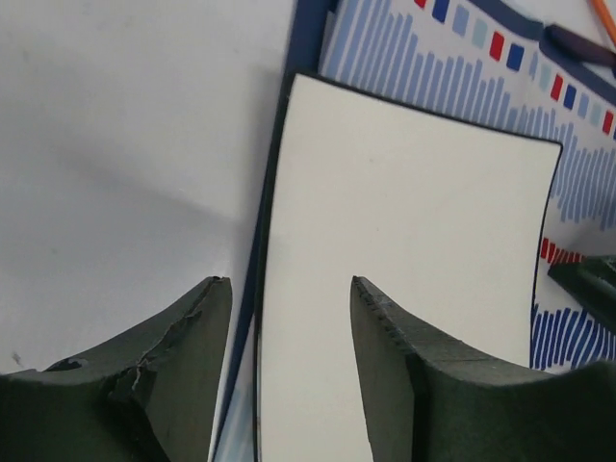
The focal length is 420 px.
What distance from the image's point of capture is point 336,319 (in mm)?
252

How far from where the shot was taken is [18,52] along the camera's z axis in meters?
0.190

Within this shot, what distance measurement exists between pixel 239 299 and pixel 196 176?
0.237ft

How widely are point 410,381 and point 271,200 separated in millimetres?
174

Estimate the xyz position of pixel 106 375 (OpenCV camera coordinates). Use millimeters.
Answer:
(-31, 22, 61)

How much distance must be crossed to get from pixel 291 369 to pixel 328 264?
2.55 inches

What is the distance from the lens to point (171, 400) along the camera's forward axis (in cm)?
8.2

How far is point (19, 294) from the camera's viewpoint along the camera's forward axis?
0.188 m

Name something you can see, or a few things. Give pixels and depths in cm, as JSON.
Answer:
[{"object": "plate", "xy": [418, 213], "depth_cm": 28.7}]

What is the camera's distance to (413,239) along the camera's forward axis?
284 mm

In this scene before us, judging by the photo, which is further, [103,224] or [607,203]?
[607,203]

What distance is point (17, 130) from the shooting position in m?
0.189

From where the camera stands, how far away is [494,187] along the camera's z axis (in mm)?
323

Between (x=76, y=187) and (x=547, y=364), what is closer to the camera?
(x=76, y=187)

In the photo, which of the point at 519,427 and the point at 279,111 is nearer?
the point at 519,427

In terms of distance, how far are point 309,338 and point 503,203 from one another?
0.191m

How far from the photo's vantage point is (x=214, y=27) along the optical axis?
0.236 metres

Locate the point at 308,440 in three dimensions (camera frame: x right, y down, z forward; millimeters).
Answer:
(0, 122, 241)
